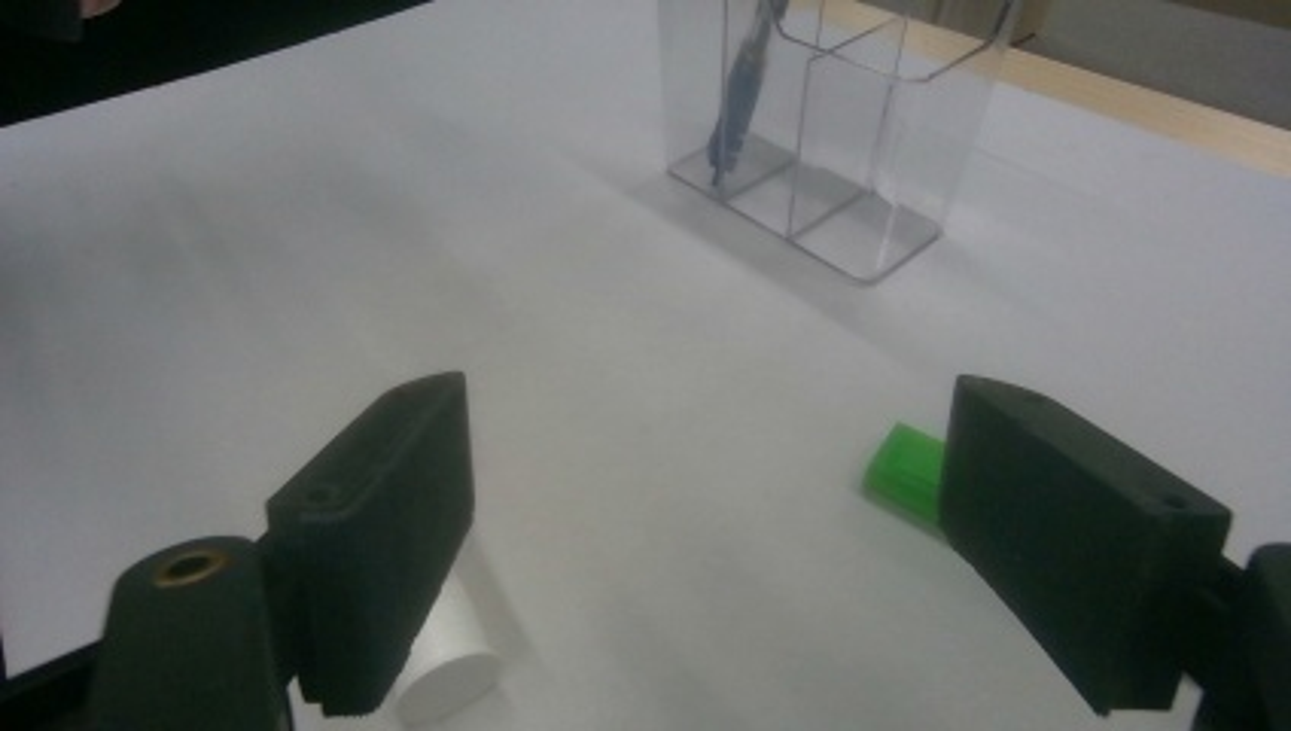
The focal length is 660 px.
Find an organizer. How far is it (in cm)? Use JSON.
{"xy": [826, 92], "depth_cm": 23.2}
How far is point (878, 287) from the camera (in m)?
0.270
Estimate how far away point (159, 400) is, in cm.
24.8
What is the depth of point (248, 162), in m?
0.362
